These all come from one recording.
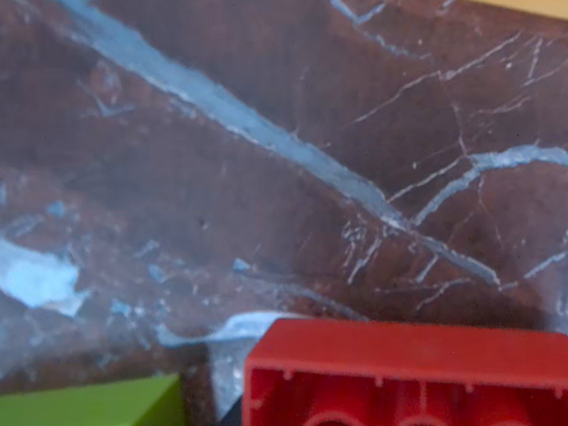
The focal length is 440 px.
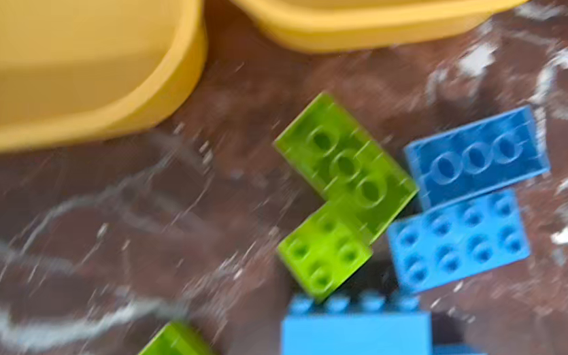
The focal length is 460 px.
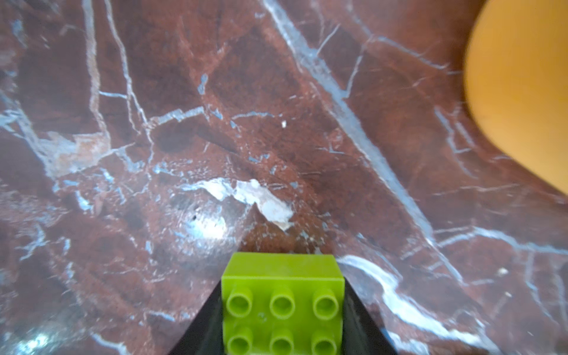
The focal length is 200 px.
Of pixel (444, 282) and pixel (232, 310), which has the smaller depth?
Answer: Pixel (232, 310)
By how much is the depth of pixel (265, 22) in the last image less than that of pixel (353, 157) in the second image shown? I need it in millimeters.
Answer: 130 mm
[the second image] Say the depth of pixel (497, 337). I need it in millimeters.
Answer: About 225 mm
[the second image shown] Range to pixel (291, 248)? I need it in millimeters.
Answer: About 213 mm
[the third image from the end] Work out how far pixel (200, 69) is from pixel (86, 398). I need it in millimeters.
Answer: About 69 mm
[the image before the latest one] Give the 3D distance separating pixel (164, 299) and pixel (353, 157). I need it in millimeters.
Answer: About 111 mm
